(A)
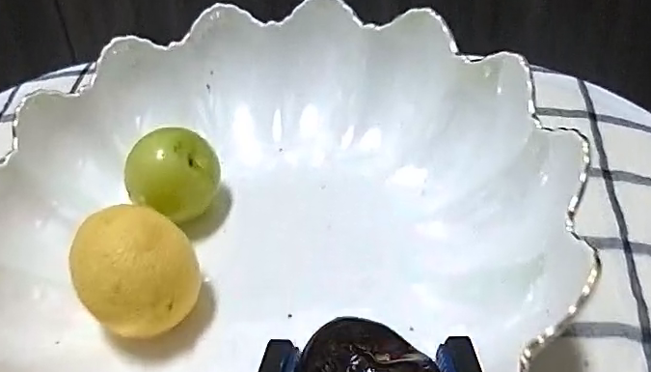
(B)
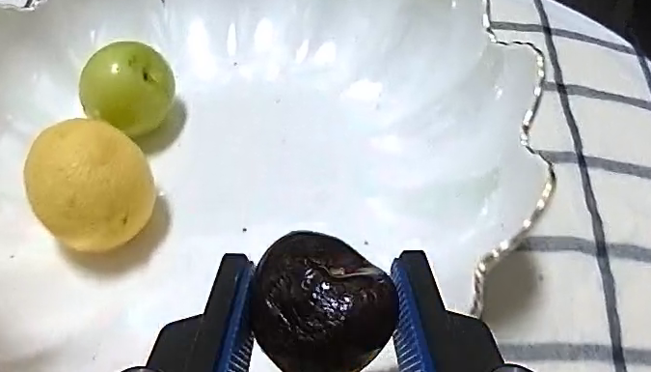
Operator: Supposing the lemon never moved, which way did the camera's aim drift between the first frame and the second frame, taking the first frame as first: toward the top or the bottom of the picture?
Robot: the bottom
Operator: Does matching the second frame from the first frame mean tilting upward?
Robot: no
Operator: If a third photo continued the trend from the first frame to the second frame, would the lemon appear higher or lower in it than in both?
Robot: higher
